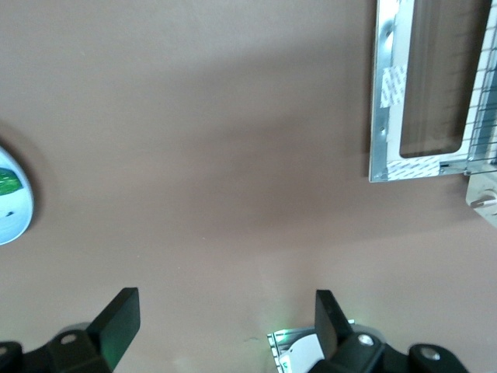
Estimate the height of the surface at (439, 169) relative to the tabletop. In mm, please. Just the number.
41
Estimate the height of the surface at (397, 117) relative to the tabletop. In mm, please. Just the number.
34
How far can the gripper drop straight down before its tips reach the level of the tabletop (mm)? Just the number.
326
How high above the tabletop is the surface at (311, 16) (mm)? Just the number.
0
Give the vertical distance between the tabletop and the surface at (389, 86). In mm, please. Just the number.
36
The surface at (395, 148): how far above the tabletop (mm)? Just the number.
34
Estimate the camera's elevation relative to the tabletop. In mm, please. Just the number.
438
